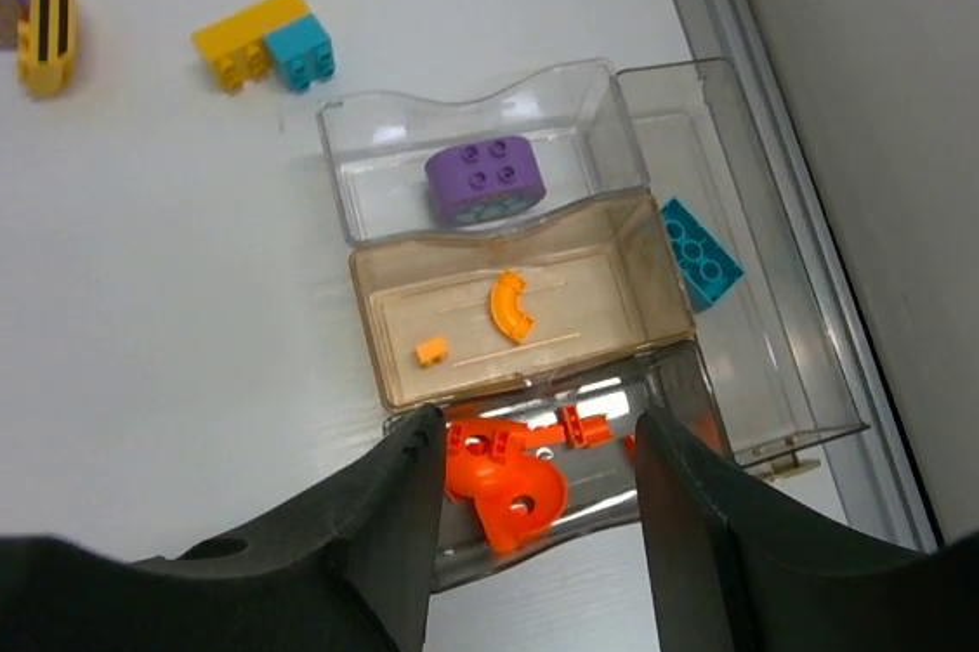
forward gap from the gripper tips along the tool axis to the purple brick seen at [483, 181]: 216 millimetres.
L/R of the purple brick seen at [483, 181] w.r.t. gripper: Left.
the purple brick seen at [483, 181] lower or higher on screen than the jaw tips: Higher.
